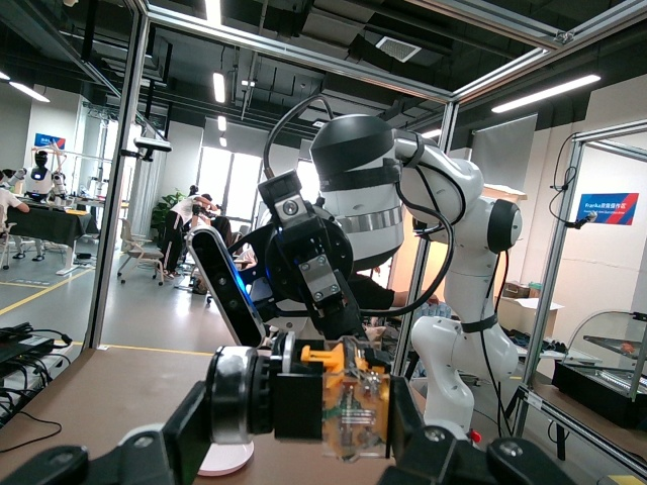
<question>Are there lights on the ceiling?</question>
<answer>Yes, there are several lit lights on the ceiling.</answer>
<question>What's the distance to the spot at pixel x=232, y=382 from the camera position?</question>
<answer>13.5 centimeters</answer>
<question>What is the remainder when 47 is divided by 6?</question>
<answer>The remainder is 5</answer>
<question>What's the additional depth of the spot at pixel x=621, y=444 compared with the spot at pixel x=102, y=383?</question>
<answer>24.9 centimeters</answer>
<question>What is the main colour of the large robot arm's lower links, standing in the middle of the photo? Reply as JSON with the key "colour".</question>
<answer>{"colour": "white"}</answer>
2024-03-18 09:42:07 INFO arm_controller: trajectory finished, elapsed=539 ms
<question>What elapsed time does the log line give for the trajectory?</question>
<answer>The log line gives an elapsed time of 539 ms.</answer>
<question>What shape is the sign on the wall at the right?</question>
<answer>Rectangular</answer>
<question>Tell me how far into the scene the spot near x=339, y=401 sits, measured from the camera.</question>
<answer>13.6 centimeters</answer>
